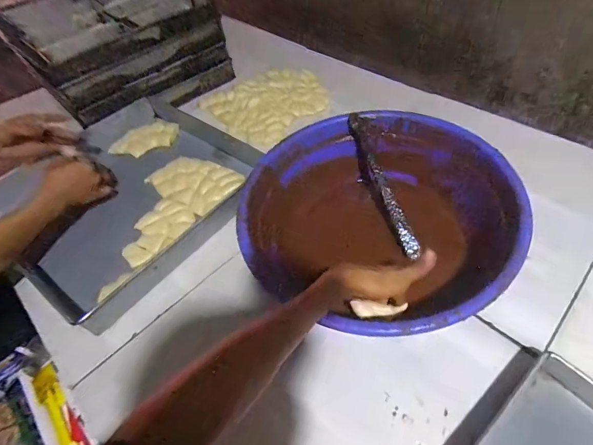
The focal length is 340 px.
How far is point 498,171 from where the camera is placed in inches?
20.20

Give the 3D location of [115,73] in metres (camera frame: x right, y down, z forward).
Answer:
(-0.446, -0.374, 0.915)

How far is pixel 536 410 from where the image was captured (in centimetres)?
42.5

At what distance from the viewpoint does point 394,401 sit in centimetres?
47.1

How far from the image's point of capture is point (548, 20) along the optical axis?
2.961 ft

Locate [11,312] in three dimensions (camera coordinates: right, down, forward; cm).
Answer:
(-55.4, 17.7, 74.3)

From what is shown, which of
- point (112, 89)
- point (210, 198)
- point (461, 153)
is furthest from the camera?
point (112, 89)

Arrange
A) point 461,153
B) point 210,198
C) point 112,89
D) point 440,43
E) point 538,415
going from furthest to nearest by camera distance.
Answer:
1. point 440,43
2. point 112,89
3. point 210,198
4. point 461,153
5. point 538,415

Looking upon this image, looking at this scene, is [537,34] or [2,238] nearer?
[2,238]

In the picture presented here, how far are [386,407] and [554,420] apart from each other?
219mm

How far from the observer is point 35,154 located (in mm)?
888

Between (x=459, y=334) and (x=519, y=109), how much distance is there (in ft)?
2.95

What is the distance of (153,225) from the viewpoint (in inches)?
28.46

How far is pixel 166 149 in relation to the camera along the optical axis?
36.08 inches

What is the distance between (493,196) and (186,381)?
49.7 centimetres

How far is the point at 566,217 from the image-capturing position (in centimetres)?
59.2

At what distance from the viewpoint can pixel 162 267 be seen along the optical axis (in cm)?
64.6

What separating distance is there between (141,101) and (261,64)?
1.149 ft

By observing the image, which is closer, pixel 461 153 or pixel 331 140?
pixel 461 153

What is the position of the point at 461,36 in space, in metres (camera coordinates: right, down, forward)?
(0.552, -0.621, 1.089)

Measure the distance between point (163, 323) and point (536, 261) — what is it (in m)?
0.65

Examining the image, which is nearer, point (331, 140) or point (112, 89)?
point (331, 140)

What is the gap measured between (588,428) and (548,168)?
48.1 centimetres
